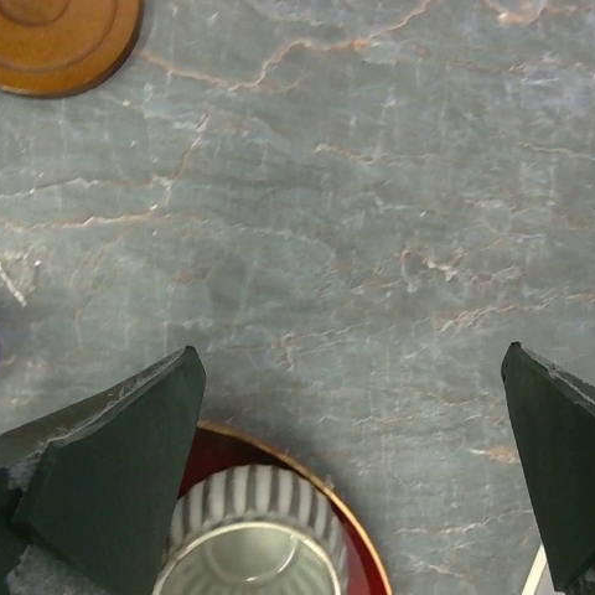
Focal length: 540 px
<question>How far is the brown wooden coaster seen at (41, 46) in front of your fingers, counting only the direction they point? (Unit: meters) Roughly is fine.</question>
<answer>0.20 meters in the pointing direction.</answer>
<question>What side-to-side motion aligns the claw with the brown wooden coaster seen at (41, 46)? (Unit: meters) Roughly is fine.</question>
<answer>Roughly 0.17 meters to the left for the brown wooden coaster seen at (41, 46).</answer>
